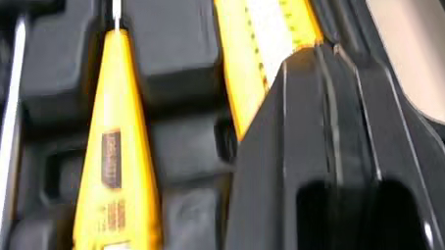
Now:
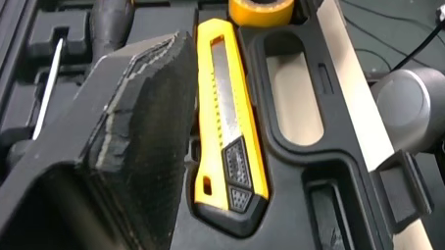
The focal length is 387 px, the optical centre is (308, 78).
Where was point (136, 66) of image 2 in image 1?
moved
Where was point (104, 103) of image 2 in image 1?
moved
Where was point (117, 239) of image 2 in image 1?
on the gripper
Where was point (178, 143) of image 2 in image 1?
on the gripper
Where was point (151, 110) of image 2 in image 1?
on the gripper
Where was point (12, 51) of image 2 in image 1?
out of view
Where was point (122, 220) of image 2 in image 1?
on the gripper
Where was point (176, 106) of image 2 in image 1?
on the gripper
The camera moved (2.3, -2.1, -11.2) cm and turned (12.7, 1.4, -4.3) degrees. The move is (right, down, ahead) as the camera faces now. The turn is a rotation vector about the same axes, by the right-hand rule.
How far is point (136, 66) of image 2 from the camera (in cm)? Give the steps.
Same point in image 1: it moved, so can't triangulate
Depth by eye ~ 7.0 cm
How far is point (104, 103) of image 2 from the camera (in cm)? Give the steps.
Same point in image 1: it moved, so can't triangulate
Depth by eye ~ 6.1 cm
